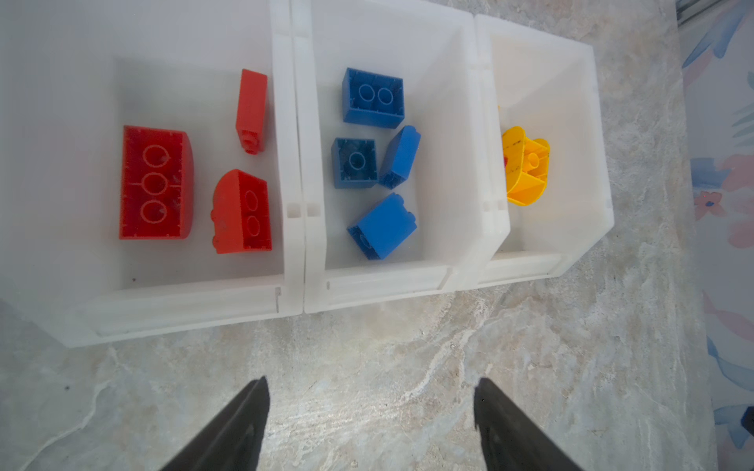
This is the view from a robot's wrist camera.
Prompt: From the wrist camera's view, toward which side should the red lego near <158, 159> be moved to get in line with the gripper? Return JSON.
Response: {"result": "right"}

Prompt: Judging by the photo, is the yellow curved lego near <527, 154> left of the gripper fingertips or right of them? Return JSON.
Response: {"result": "right"}

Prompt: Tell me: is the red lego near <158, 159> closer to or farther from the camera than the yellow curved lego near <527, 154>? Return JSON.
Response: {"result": "closer"}

